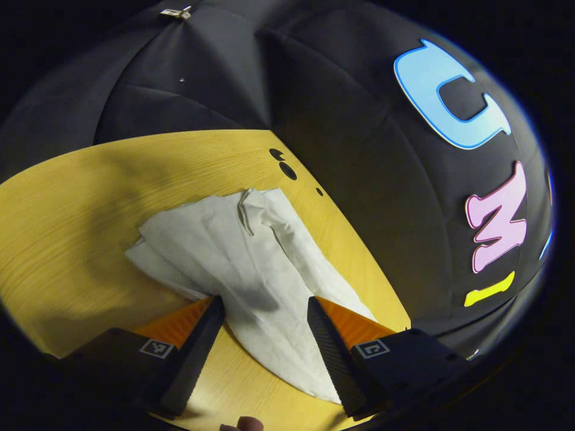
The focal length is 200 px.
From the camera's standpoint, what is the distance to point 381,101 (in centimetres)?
31.3

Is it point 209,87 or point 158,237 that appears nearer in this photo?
point 158,237

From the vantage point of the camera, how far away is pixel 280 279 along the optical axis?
0.627 feet

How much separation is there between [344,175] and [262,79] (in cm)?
37.1

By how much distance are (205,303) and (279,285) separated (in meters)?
0.088

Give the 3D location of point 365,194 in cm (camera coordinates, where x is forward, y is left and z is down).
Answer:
(49.5, -21.6, -6.6)

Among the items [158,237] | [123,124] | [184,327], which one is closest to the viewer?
[184,327]

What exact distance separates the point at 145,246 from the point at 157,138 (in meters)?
0.158

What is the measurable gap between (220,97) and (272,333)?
0.557 metres

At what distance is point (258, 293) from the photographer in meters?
0.160

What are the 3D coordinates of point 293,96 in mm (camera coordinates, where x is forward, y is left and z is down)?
(408, -26, -351)

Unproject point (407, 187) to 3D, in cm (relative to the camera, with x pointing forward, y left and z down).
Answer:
(41.1, -30.5, -7.9)

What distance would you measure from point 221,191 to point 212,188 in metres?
0.013

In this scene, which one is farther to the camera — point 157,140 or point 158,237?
point 157,140

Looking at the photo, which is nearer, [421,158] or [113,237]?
[113,237]

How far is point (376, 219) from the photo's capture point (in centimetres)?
52.1

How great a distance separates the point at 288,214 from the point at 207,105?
40.3cm

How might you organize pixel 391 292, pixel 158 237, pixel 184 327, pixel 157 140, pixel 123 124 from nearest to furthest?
pixel 184 327
pixel 158 237
pixel 157 140
pixel 123 124
pixel 391 292

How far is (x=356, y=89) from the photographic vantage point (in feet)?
1.054

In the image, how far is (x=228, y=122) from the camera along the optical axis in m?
0.452

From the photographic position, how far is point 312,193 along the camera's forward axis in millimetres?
466

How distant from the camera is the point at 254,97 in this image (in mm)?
421

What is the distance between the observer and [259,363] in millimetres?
121
